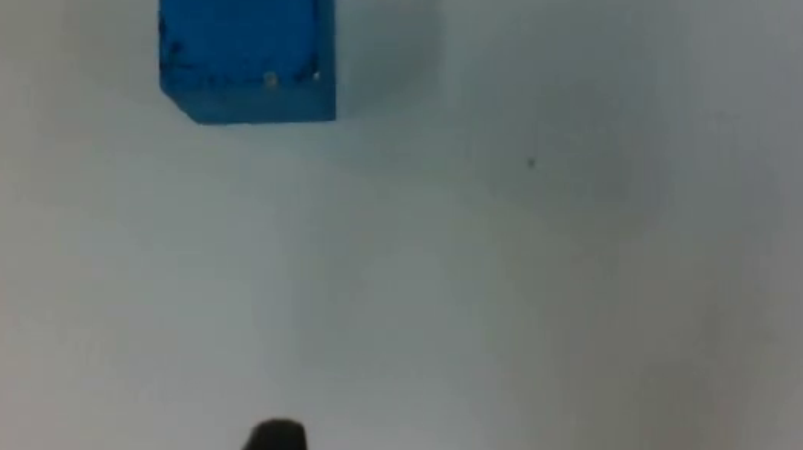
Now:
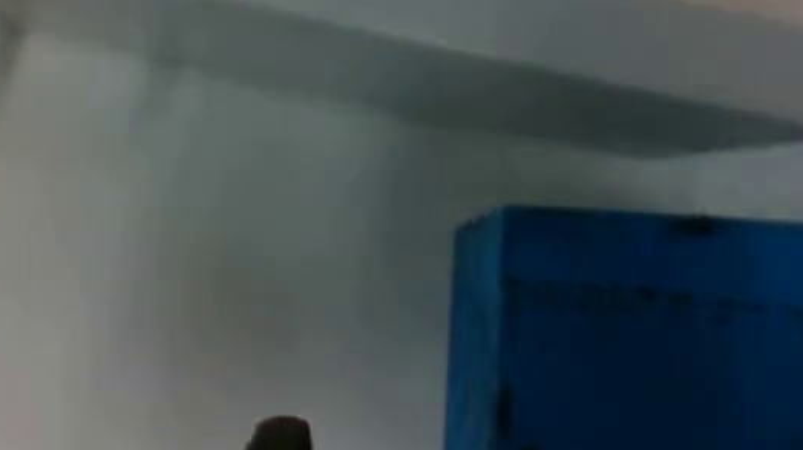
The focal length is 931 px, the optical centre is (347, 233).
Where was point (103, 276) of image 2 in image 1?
[8, 36]
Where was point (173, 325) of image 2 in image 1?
[46, 57]
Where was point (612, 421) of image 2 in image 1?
[213, 26]
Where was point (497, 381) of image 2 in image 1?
[160, 15]
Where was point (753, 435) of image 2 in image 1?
[279, 26]
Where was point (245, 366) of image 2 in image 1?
[85, 75]
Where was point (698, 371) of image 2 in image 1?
out of view
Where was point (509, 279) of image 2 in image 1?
out of view
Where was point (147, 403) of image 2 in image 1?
[34, 99]
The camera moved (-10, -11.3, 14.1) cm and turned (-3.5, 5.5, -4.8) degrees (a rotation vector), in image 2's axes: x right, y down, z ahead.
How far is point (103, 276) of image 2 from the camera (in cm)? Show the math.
Match in image 1: (8, 36)
Lens distortion: small
With the camera's turn undone = (8, 36) rotated by (3.5, -5.5, 4.8) degrees = (-82, -67)
Disparity in y = -67 - 276 = -343 px
Pixels from centre = -67 - 233 = -300 px
Depth = (focal length * move down - pixels from centre * move ahead) / disparity = (931 * (-11.3) - (-300) * 14.1) / (-343) = (-10520.3 - (-4230)) / (-343) = -6290.3 / (-343) = 18.3 cm
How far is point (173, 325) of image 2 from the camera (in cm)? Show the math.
Match in image 1: (46, 57)
Lens distortion: small
With the camera's turn undone = (46, 57) rotated by (3.5, -5.5, 4.8) degrees = (-42, -40)
Disparity in y = -40 - 325 = -365 px
Pixels from centre = -40 - 233 = -273 px
Depth = (focal length * move down - pixels from centre * move ahead) / disparity = (931 * (-11.3) - (-273) * 14.1) / (-365) = (-10520.3 - (-3849.3)) / (-365) = -6671 / (-365) = 18.3 cm
